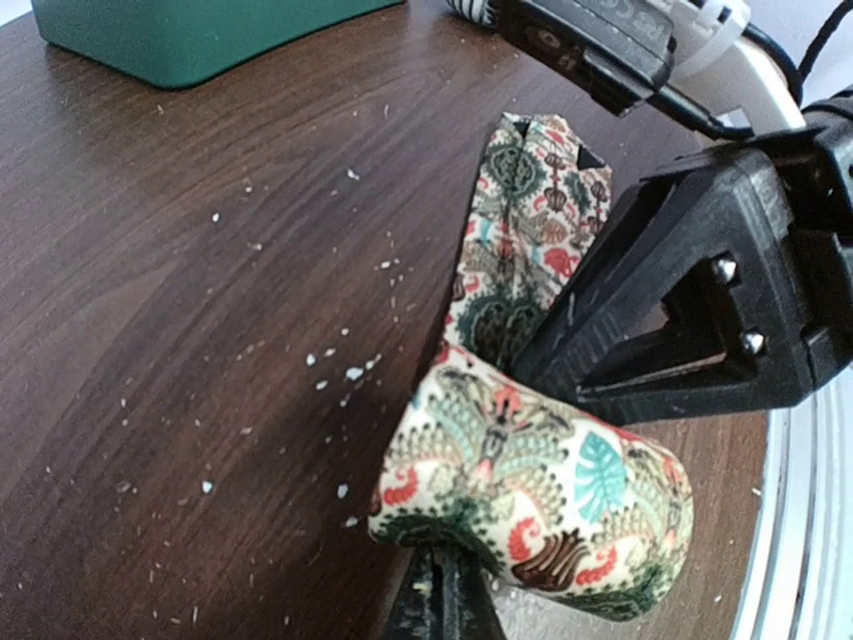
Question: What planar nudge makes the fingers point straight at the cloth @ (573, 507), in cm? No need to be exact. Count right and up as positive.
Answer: [2, 3]

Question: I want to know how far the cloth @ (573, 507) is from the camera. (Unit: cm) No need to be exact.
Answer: 7

